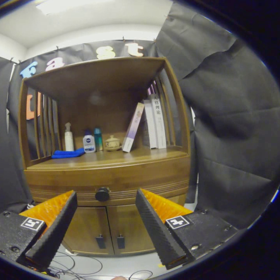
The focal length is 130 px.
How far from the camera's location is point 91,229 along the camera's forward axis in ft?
0.985

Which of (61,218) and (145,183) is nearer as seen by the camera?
(61,218)

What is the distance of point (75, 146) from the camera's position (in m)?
0.624

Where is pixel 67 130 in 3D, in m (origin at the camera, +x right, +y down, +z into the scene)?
(-0.379, -0.063, 0.581)

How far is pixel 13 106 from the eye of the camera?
0.721 meters

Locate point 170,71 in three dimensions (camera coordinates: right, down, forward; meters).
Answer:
(0.128, -0.269, 0.369)

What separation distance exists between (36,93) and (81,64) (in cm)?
27.8

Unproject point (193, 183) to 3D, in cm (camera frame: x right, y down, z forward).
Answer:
(51.5, 43.6, 99.7)

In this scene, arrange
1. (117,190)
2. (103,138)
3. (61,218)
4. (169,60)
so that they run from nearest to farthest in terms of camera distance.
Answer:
(61,218) < (117,190) < (103,138) < (169,60)

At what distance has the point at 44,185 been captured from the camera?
0.277m

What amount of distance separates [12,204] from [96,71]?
1.479 metres

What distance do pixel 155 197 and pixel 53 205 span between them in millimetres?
108

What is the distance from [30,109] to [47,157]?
30.91 inches

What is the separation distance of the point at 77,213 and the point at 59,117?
1.907 feet

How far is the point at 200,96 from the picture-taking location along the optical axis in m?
0.846

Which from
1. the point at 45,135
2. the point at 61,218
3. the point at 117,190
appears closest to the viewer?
the point at 61,218

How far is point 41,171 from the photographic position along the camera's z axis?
279mm

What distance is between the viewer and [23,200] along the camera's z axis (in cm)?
69.6

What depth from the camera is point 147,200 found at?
0.119 m

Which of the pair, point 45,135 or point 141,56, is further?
point 141,56

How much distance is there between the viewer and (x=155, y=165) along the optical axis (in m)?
0.344

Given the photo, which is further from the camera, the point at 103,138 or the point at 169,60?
the point at 169,60

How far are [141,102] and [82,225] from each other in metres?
0.621
